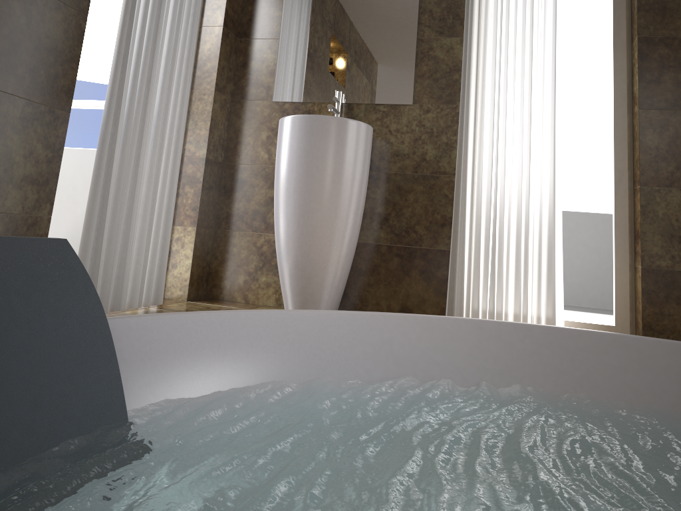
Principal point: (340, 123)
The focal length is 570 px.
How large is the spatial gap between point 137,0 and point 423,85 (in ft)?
4.69

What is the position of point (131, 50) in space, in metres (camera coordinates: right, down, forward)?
(-0.82, -0.28, 2.26)

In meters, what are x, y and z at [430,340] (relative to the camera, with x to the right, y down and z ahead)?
(0.20, 0.49, 1.31)

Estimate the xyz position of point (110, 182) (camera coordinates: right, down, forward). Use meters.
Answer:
(-0.85, 0.22, 2.13)

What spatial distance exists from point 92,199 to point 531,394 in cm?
158

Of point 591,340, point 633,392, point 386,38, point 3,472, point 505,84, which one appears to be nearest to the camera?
point 3,472

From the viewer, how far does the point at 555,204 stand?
8.75ft

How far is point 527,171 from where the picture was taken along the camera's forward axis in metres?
2.69

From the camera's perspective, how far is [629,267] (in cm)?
265

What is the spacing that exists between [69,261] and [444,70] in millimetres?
2305

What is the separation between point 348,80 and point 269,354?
2046mm

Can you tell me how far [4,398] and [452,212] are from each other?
230 centimetres

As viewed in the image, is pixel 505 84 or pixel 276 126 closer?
pixel 505 84

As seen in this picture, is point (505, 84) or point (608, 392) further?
point (505, 84)

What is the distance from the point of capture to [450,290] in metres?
2.65

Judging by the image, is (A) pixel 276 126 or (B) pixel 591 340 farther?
(A) pixel 276 126

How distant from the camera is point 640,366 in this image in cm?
126

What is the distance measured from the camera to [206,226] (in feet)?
9.79

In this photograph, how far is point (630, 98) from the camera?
2.80 meters

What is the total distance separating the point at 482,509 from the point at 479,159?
2.17 metres

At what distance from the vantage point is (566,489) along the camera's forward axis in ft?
2.36

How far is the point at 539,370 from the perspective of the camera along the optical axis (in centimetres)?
128

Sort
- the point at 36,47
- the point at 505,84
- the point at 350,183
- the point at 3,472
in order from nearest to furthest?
the point at 3,472 < the point at 36,47 < the point at 350,183 < the point at 505,84
